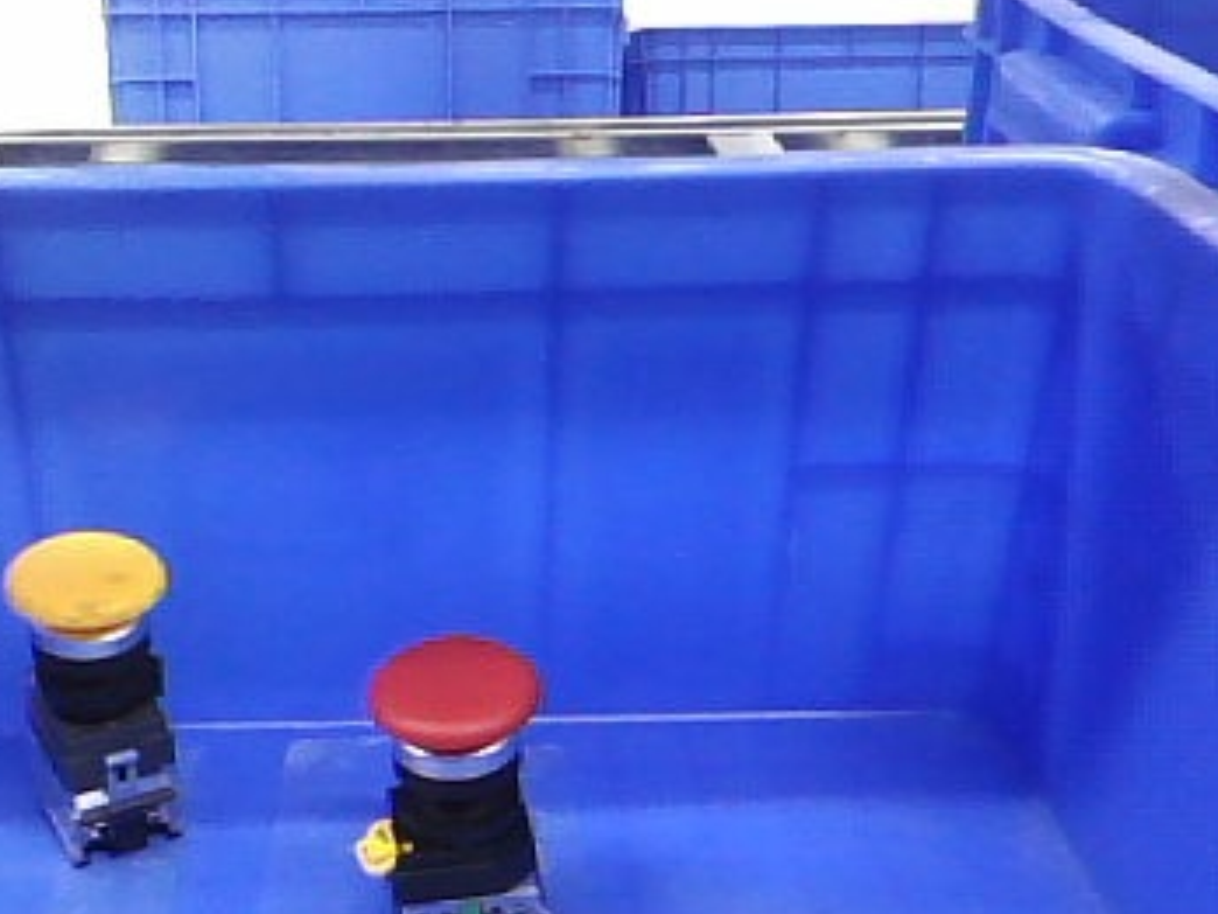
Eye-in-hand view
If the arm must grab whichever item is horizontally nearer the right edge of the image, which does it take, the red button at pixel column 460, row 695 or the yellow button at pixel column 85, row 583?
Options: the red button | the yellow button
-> the red button
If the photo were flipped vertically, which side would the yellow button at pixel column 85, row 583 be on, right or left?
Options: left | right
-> left
